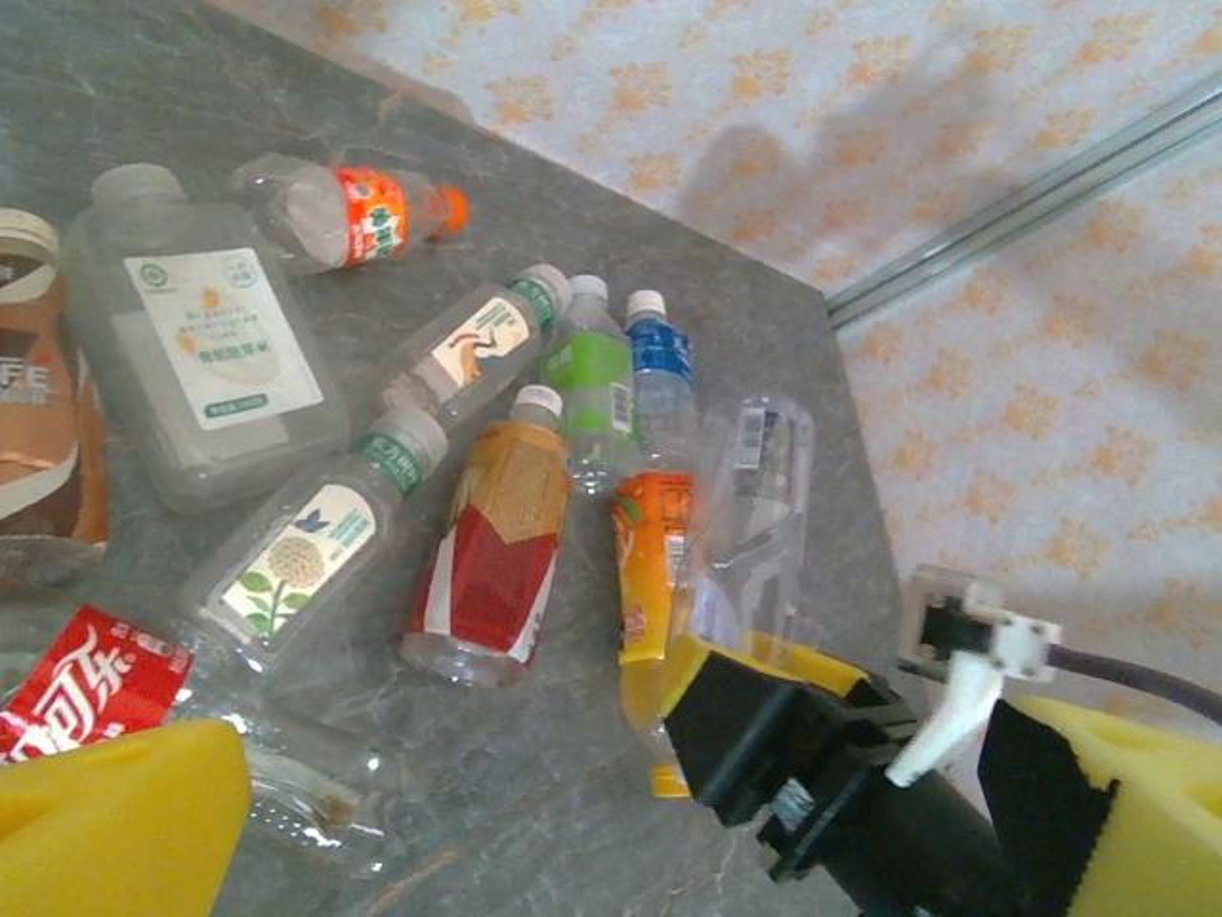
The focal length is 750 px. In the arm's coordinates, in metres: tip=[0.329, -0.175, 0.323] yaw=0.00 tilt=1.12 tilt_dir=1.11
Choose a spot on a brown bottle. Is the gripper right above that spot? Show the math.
Brown bottle: at (52, 434)
Going straight down, the gripper lands at: (103, 814)
Offset right in the image ≈ -0.062 m
Offset up in the image ≈ 0.128 m
Image right, in the arm's axes = (cos(yaw), sin(yaw)) = (cos(0.00), sin(0.00)) = (1.000, 0.000)
Image up, in the arm's axes = (-sin(yaw), cos(yaw)) = (0.000, 1.000)
Move = offset right × image right + offset up × image up = -0.062 × (1.000, 0.000) + 0.128 × (0.000, 1.000) = (-0.062, 0.128) m
New position = tip + move = (0.329, -0.175) + (-0.062, 0.128) = (0.267, -0.047) m
Length of the move = √((-0.062)² + 0.128²) = 0.142 m
Lined up (within 0.02 m)? 0.142 ≥ 0.02, so no
